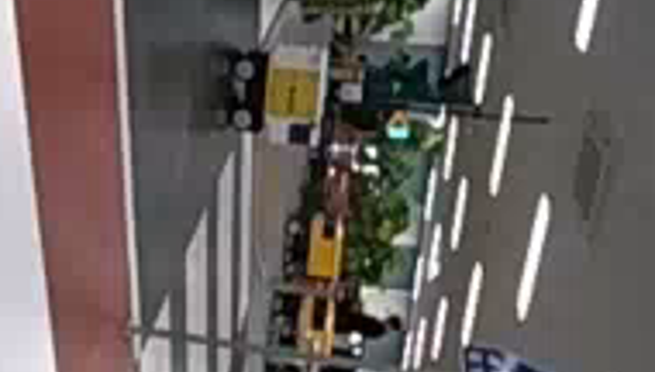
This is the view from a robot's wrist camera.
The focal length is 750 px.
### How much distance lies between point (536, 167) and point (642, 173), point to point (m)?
Around 2.64m, point to point.

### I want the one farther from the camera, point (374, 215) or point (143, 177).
Point (374, 215) is deeper.

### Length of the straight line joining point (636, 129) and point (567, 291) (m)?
I get 1.59m.

